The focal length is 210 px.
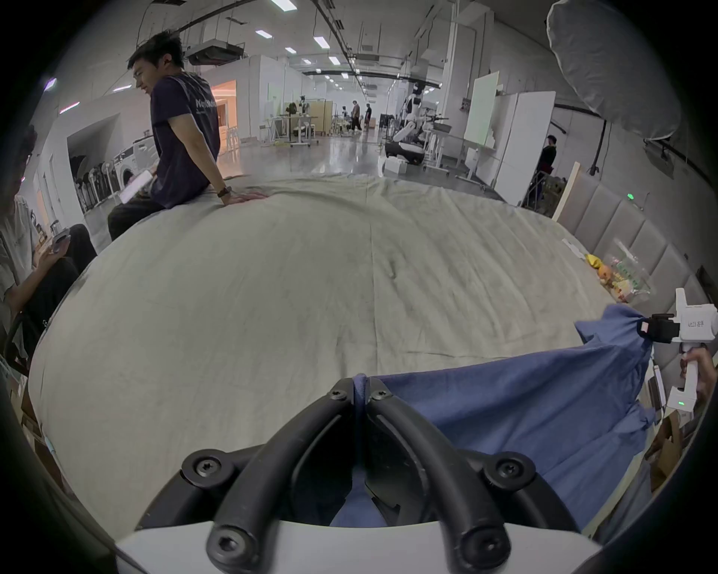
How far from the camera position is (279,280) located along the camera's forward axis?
1.038 feet

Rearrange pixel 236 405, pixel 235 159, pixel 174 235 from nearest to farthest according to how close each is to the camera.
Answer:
pixel 236 405 → pixel 174 235 → pixel 235 159

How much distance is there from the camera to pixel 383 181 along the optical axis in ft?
2.403

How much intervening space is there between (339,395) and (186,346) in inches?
9.99

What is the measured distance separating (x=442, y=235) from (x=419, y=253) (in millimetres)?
122

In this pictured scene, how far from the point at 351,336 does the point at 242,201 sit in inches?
22.59

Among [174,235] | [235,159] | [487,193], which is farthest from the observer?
[235,159]

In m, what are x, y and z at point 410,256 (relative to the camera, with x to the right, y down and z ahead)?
(0.095, -0.058, 0.389)

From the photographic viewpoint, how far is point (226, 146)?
4.288 metres

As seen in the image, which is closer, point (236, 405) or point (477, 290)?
point (236, 405)

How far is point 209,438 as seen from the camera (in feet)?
0.473

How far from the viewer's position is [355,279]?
33.0 cm

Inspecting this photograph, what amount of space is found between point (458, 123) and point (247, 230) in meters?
5.655

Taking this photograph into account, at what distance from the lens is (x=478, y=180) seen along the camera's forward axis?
320.4cm

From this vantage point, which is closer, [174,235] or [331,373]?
[331,373]

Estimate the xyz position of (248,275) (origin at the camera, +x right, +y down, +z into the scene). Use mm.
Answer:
(-182, -19, 319)

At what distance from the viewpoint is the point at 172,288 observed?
0.281 m

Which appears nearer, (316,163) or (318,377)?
(318,377)

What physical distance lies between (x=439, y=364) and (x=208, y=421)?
0.273m

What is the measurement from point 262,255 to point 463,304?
0.357 meters

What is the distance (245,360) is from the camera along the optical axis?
217mm

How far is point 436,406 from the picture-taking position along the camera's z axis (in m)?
0.149

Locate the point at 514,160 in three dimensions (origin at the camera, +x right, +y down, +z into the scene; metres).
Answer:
(2.156, -1.775, 2.092)
